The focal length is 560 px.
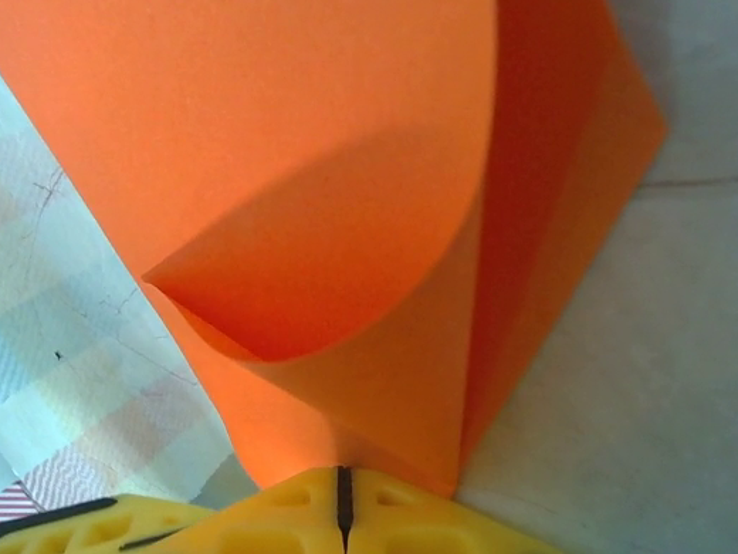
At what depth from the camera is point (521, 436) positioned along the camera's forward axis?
0.212 feet

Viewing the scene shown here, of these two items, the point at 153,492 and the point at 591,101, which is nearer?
the point at 591,101

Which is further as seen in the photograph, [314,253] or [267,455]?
[267,455]

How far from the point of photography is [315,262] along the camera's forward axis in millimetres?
69

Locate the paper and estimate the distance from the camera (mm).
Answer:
(317, 131), 59 mm

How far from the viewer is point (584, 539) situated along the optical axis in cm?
6.6

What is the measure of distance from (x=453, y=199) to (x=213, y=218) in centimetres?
4.0

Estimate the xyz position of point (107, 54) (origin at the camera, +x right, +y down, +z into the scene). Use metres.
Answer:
(-0.036, -0.031, 0.076)

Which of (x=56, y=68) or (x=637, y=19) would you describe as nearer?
(x=637, y=19)

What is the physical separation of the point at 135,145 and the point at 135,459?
141 mm

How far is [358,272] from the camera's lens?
6.5 cm

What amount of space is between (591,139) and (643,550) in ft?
0.153

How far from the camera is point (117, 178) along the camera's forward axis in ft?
0.302

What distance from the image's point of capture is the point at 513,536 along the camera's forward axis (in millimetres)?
68

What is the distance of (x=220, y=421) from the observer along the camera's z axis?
11.9 cm

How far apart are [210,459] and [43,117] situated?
0.086 meters

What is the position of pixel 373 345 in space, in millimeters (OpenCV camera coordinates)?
(1, 9, 69)

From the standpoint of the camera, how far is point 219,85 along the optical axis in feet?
0.214
